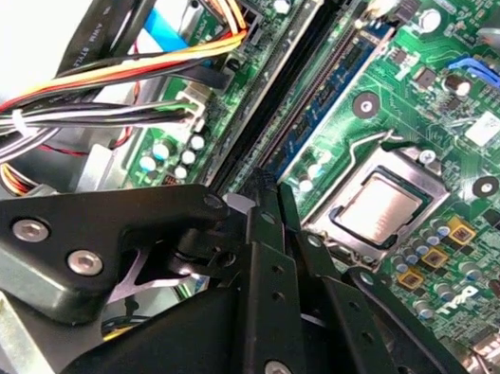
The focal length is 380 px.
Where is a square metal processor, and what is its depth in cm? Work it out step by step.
Position in the image: (383, 207)
Endpoints: (358, 235), (401, 186)
Apparent size = sqrt((401 - 358)^2 + (235 - 186)^2) = 65 px
True size: about 3.3 cm
Depth = focal length * true size / apparent size = 380 * 3.3 / 65 = 19.3 cm
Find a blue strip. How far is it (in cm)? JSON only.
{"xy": [166, 37], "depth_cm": 12.2}
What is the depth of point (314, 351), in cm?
8.6
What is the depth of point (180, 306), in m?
0.081
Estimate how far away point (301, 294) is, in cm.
11.2
